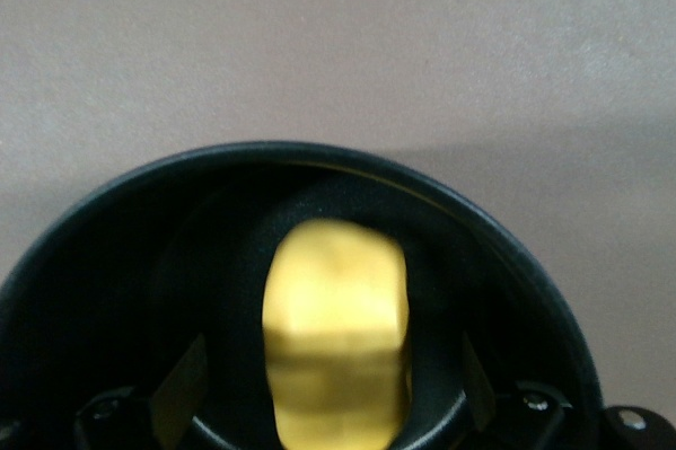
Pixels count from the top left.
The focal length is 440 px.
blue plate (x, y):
no blue plate in view
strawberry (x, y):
no strawberry in this image
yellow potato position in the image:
(x=332, y=303)
